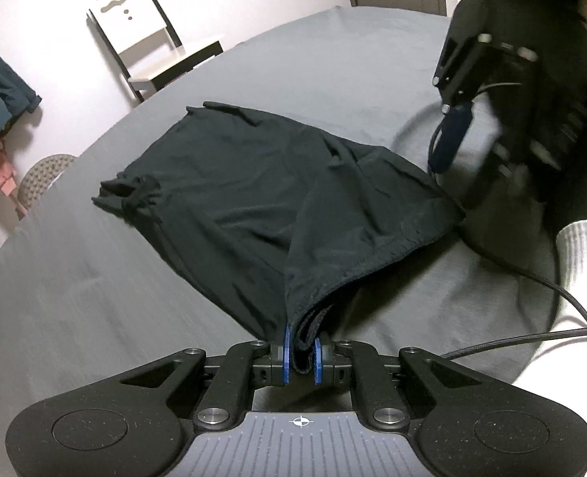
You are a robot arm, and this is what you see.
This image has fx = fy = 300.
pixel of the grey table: (81,300)
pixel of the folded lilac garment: Not in frame
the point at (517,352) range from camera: 13 cm
